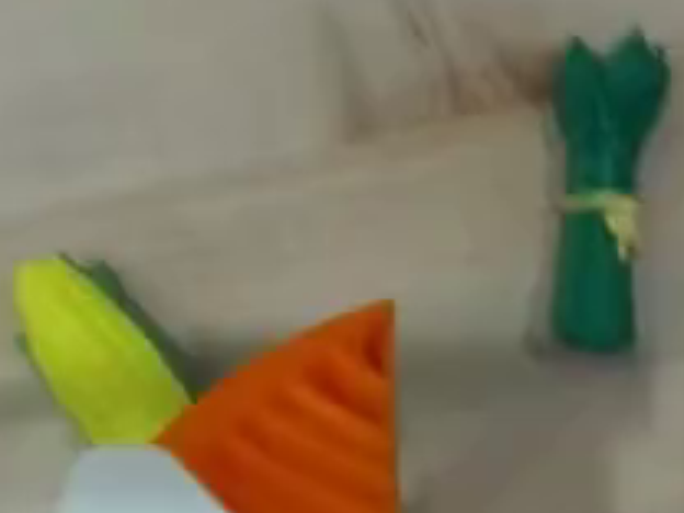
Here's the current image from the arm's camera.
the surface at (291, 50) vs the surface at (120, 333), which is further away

the surface at (291, 50)

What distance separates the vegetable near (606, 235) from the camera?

14.6in

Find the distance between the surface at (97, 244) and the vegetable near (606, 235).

6.4in

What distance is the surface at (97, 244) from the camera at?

15.4in

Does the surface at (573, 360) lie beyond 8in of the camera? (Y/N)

Y

